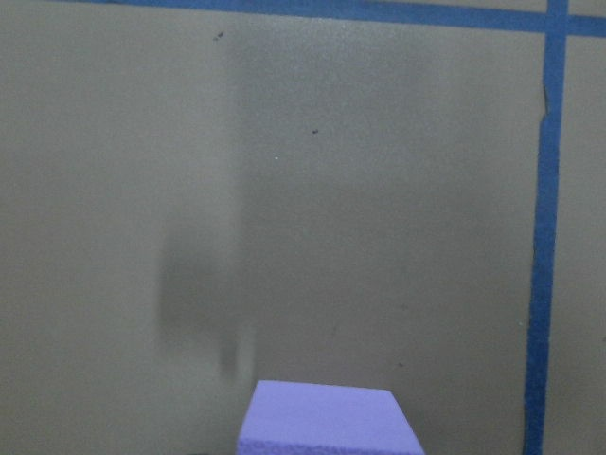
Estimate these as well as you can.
In this image, the depth of point x=312, y=212 is roughly 0.205 m.
In camera coordinates, point x=236, y=27 has a depth of 0.209 m.
Point x=78, y=109 lies at a distance from point x=236, y=27 of about 0.085 m.
Point x=78, y=109 has a depth from the camera of 0.208 m.
Seen from the camera, point x=278, y=346 lies at a depth of 0.203 m.
A straight line from point x=42, y=118 to point x=485, y=118 would be 0.210 m long.
